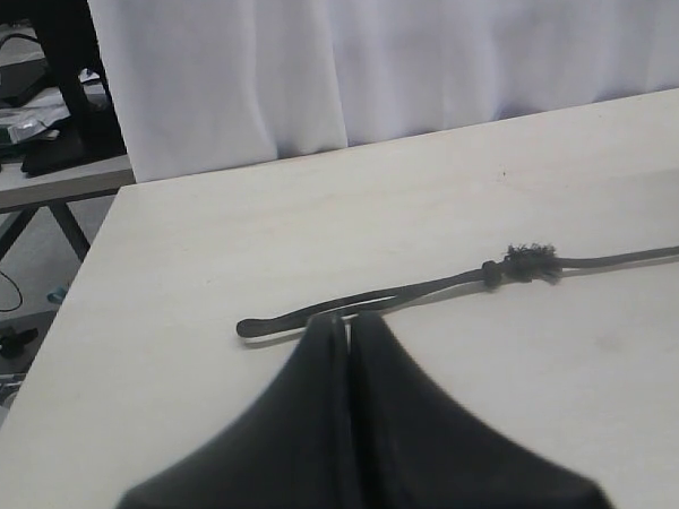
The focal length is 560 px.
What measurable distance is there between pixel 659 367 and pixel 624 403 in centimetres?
3.9

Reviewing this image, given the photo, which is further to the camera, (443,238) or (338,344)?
(443,238)

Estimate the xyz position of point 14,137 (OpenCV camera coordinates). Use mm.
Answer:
(-430, -155, 741)

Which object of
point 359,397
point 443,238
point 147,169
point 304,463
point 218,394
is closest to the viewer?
point 304,463

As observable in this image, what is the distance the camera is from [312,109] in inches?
25.47

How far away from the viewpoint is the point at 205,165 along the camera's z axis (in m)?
0.672

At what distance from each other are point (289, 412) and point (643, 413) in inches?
12.05

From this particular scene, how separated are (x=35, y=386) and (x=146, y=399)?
0.090 meters

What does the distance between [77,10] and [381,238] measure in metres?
0.481

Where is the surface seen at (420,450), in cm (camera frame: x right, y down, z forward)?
(0.9, 2.3, 6.6)

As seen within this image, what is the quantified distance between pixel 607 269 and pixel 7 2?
29.32 inches

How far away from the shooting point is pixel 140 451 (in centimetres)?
34.5

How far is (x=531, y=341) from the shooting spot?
0.375 m

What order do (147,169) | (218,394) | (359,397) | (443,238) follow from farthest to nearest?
1. (147,169)
2. (443,238)
3. (218,394)
4. (359,397)

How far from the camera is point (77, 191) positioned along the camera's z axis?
0.699m

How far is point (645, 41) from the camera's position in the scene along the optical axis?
661 mm

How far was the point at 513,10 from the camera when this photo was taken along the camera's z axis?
62.4 centimetres

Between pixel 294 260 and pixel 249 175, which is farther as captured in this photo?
pixel 249 175

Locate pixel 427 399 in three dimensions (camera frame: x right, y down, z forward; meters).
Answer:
(0.012, 0.021, 0.080)

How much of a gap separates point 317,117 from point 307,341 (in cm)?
58.1

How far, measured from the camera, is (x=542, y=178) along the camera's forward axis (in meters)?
0.554

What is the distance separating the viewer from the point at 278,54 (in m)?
0.607

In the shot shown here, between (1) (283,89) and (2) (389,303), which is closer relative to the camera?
(2) (389,303)
